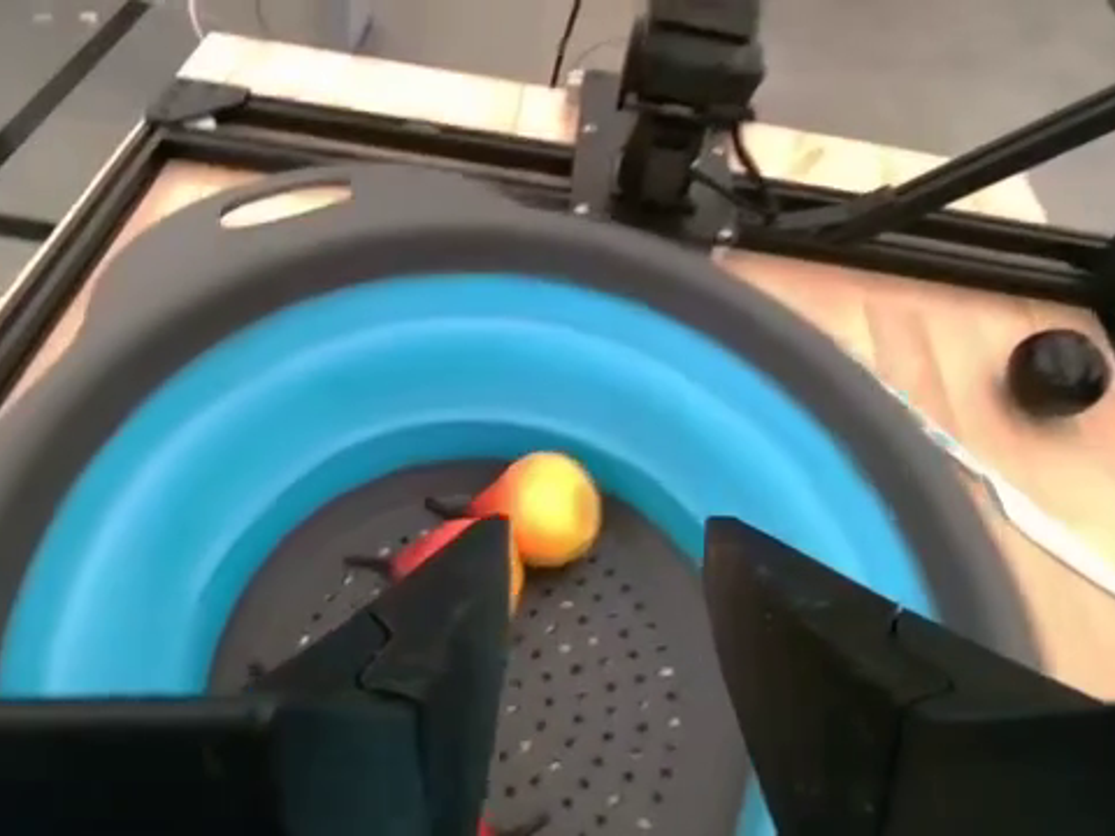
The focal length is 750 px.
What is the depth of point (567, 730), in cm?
18.7
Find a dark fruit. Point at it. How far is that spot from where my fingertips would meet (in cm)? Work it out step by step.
Where the fingertips would meet: pixel (612, 556), depth ≈ 11.0 cm
Dark fruit: pixel (1055, 368), depth ≈ 47.6 cm
Forward = object depth − fingertip depth = 47.6 − 11.0 = 36.6 cm
Right of the fingertips ≈ 31.7 cm
Down from the fingertips ≈ -5.5 cm
Straight-line distance = √(forward² + right² + down²) = √(36.6² + 31.7² + (-5.5)²) = 48.7 cm
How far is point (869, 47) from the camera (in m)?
2.66
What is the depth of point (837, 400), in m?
0.18
